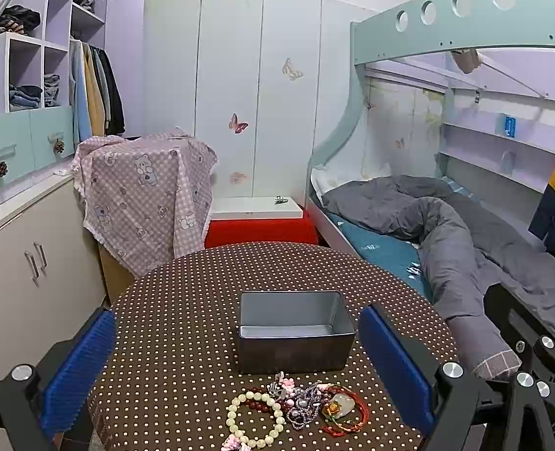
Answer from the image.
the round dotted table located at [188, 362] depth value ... 1.2 ft
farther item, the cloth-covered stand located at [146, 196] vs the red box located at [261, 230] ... the red box
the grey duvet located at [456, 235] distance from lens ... 3.4 ft
